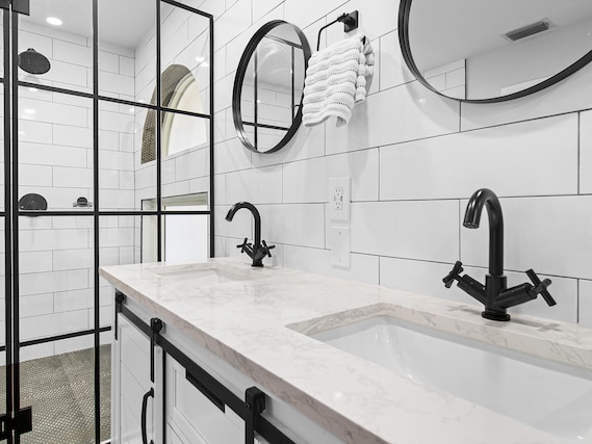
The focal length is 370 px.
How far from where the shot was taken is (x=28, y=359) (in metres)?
1.53

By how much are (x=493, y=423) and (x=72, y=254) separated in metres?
1.74

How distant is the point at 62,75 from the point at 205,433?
5.37ft

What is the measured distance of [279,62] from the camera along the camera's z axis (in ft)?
5.01

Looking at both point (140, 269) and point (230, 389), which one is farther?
point (140, 269)

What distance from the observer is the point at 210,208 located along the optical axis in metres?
2.04

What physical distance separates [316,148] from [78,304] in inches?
50.3

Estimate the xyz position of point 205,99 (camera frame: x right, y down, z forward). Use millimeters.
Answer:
(-517, -699, 2078)

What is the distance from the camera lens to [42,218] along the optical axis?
157 centimetres

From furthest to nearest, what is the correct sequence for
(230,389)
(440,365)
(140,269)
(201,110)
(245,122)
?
(201,110) → (245,122) → (140,269) → (440,365) → (230,389)

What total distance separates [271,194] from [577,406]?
47.9 inches

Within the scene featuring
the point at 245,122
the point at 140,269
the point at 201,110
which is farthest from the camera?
the point at 201,110

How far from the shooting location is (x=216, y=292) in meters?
1.01

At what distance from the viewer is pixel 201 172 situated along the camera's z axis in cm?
202

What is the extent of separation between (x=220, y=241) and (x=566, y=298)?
1561mm

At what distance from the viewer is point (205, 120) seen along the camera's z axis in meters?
2.05

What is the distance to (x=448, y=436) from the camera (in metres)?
0.37

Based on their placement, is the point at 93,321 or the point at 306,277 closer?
the point at 306,277

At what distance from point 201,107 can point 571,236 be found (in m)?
1.88

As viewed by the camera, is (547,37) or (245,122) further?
(245,122)

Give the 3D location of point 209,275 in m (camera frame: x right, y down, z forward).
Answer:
(-0.39, 0.24, 1.63)

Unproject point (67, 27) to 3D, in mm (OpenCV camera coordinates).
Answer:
(-1034, -879, 1631)

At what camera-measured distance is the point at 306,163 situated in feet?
4.60
